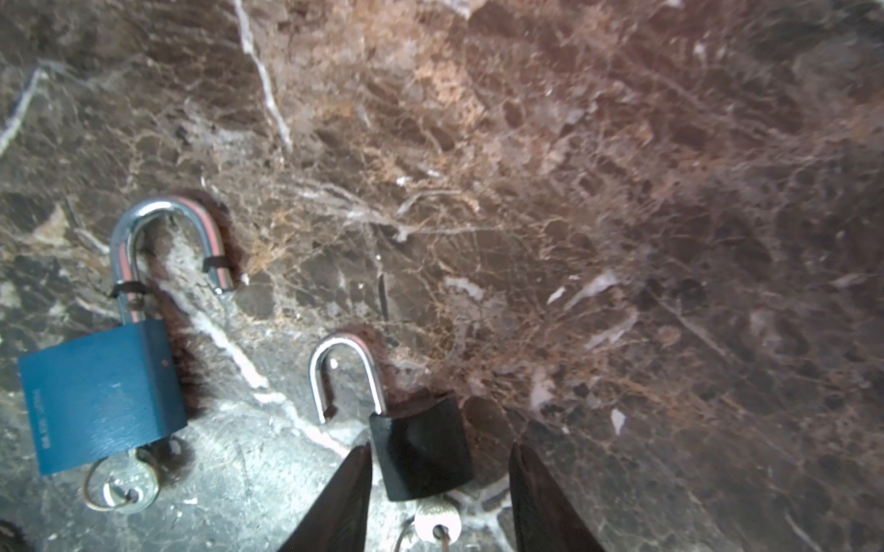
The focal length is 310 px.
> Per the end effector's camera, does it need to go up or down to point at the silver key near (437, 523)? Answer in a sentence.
In my own camera frame, to point at the silver key near (437, 523) I have to go down.
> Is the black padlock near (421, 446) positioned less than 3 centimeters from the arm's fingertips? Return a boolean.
true
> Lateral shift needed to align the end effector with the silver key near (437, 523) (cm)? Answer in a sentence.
To be in line with the silver key near (437, 523), the fingertips should slide 0.1 centimeters to the right.
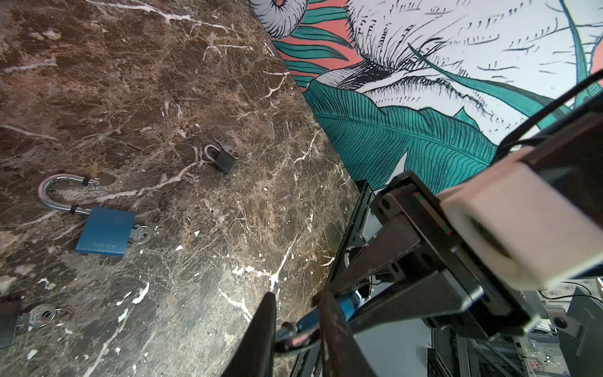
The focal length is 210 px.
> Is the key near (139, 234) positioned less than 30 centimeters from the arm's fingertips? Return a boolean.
true
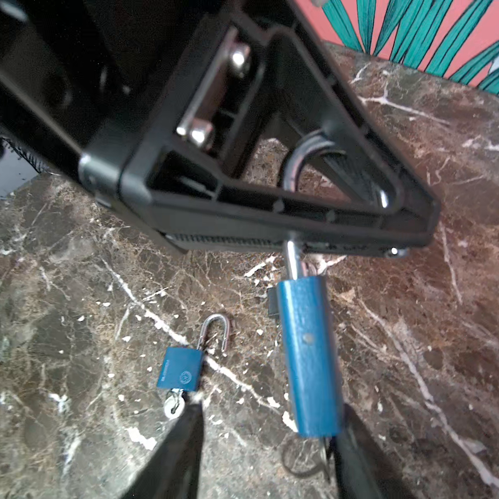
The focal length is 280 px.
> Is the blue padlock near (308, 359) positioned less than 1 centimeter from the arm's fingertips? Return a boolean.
false
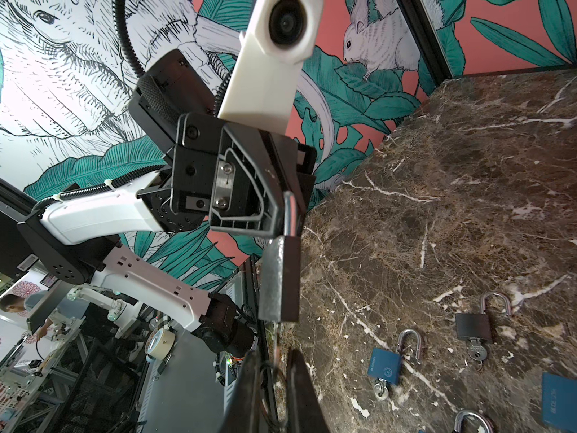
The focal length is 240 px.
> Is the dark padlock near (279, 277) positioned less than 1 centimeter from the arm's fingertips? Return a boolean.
false
